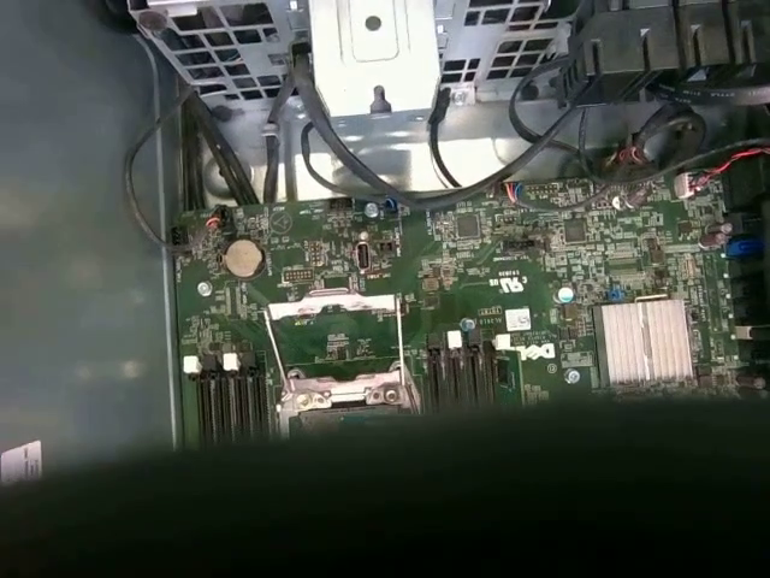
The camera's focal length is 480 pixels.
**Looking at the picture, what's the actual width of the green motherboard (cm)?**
10.6 cm.

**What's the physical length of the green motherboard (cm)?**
30.0 cm.

